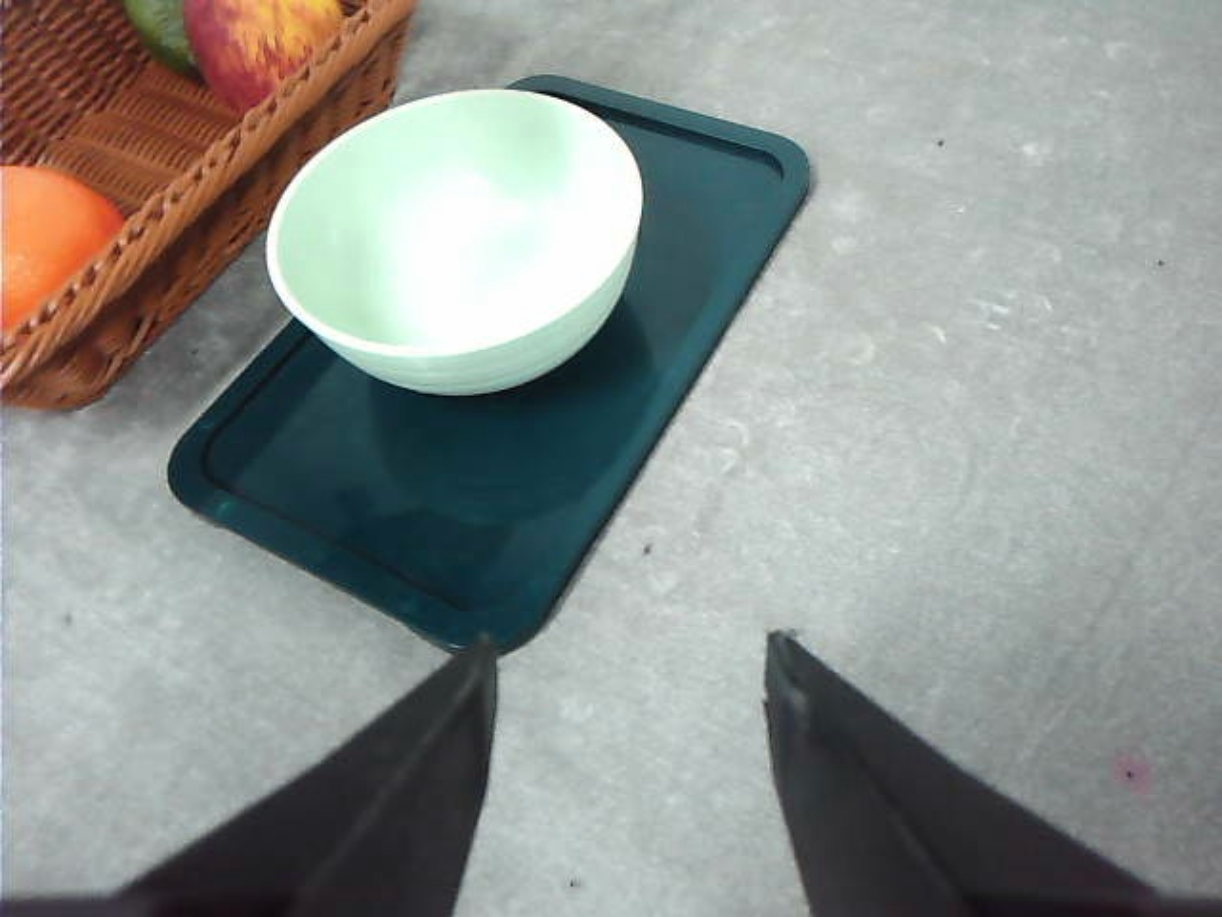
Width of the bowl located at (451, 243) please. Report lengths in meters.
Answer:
Roughly 0.123 m.
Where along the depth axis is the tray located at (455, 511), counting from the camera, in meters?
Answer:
0.311 m.
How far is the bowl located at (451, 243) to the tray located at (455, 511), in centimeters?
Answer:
That's roughly 11.4 cm.
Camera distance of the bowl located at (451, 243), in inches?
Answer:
The camera is 13.8 in from the bowl located at (451, 243).
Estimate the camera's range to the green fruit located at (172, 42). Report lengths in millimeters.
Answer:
405 mm or so.
